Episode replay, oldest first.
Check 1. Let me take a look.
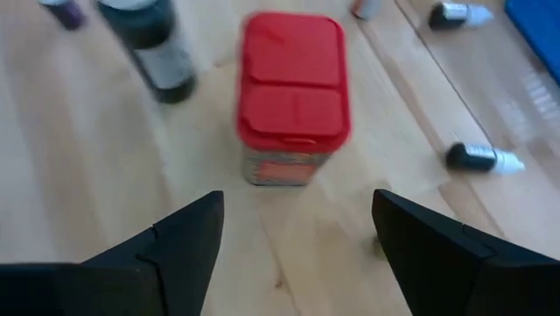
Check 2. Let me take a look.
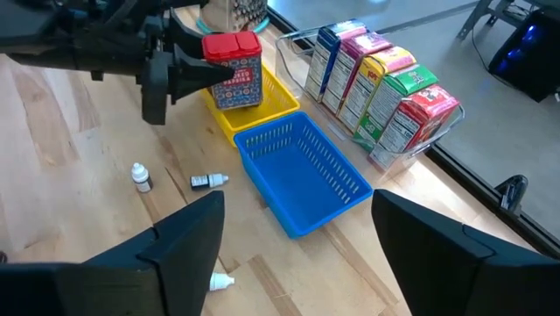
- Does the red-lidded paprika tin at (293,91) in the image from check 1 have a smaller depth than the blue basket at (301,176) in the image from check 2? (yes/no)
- yes
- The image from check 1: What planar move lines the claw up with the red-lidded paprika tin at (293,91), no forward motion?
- 0.5 centimetres left / 4.0 centimetres up
